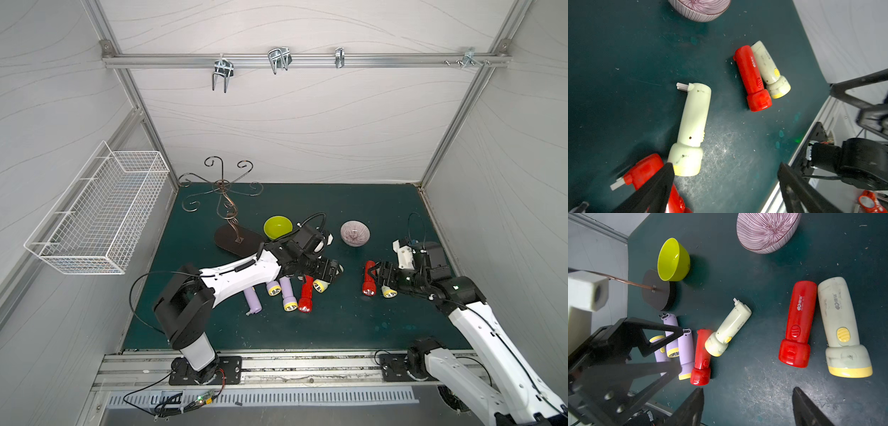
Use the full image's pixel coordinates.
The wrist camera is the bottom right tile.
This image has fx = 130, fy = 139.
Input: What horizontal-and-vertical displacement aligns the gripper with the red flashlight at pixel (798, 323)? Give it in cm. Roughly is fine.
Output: right: 8 centimeters, then up: 0 centimeters
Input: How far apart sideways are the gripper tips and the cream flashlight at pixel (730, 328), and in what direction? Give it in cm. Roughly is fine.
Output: left: 3 centimeters
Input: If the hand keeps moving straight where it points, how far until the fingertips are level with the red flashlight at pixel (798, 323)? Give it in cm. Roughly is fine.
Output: 11 centimeters
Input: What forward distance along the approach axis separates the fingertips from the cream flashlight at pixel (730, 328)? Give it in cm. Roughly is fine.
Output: 16 centimeters
